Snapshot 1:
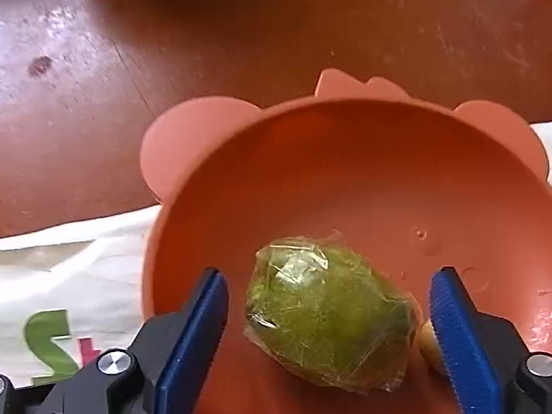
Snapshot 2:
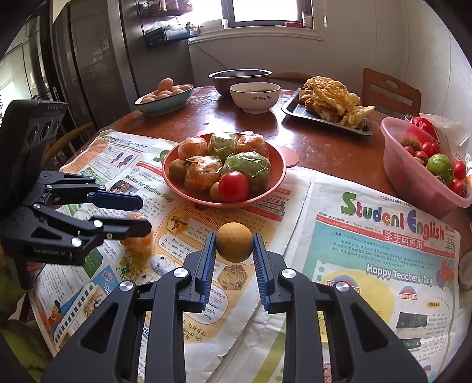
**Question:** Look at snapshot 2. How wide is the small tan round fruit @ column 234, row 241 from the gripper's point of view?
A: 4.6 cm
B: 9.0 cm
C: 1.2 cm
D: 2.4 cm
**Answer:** D

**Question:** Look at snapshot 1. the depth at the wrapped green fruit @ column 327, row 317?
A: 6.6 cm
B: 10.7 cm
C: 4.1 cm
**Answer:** B

